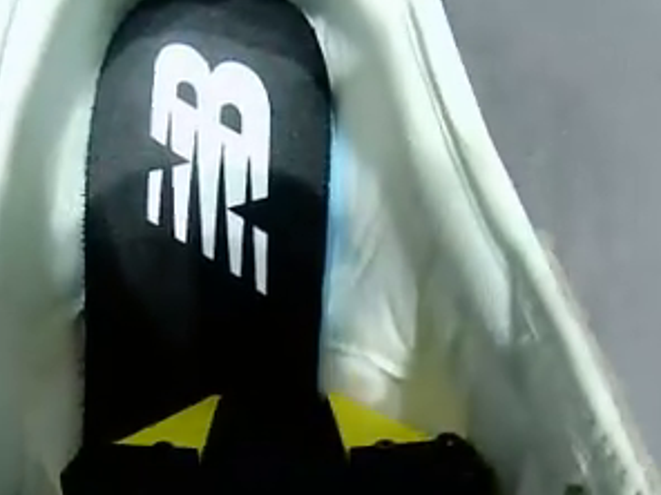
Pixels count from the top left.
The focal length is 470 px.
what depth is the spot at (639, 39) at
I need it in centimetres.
17.6cm.
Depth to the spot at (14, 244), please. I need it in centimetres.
7.2cm.
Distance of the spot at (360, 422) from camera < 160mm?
Yes.
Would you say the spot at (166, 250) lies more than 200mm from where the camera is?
No.
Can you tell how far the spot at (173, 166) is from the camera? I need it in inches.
4.0in.
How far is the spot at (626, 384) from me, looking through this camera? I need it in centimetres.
16.0cm.
